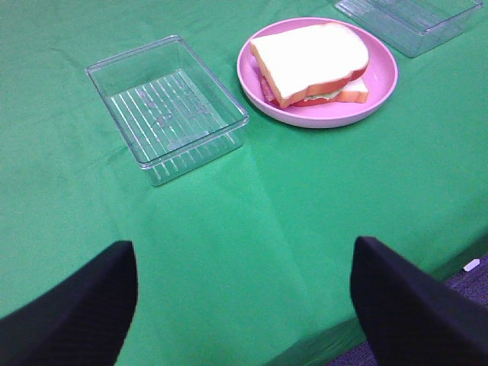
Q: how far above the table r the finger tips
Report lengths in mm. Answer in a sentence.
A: The fingertips are 237 millimetres off the table.
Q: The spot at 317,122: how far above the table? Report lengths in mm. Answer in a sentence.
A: The spot at 317,122 is 21 millimetres above the table.
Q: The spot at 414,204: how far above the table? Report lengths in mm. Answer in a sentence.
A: Relative to the table, the height of the spot at 414,204 is 0 millimetres.
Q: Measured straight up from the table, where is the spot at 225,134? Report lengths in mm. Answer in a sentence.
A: The spot at 225,134 is 37 millimetres above the table.
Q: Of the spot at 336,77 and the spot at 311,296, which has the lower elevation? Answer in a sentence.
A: Of the spot at 336,77 and the spot at 311,296, the spot at 311,296 is lower.
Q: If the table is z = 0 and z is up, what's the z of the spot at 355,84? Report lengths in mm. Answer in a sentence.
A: Measured up from the table, the spot at 355,84 is at 23 millimetres.
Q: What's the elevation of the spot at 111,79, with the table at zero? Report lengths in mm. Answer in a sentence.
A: Measured up from the table, the spot at 111,79 is at 25 millimetres.
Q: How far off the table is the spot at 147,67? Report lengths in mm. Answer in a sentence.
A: Measured up from the table, the spot at 147,67 is at 22 millimetres.
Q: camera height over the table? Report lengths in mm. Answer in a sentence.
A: The camera is 352 millimetres above the table.
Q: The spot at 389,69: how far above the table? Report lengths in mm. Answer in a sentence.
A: The spot at 389,69 is 24 millimetres above the table.
